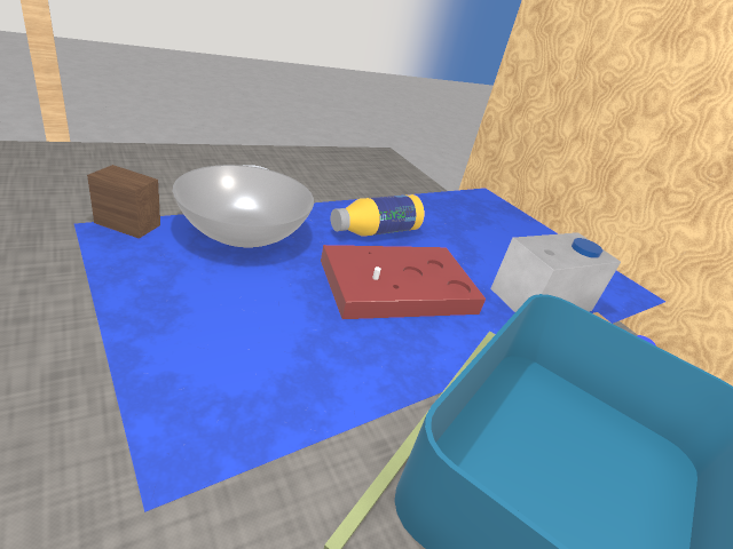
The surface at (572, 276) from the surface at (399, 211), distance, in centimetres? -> about 23.7 cm
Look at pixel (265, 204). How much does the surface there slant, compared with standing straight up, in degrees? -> about 46 degrees
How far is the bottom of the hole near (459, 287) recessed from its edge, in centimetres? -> about 0.5 cm
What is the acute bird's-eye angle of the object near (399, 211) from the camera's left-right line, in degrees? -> about 32 degrees
